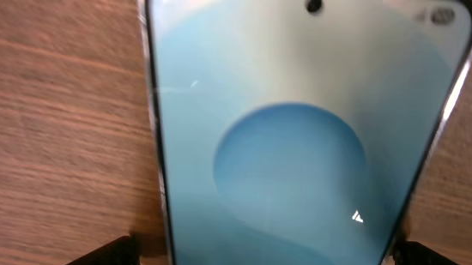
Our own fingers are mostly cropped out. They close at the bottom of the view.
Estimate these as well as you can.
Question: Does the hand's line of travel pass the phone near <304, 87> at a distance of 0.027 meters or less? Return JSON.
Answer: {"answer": false}

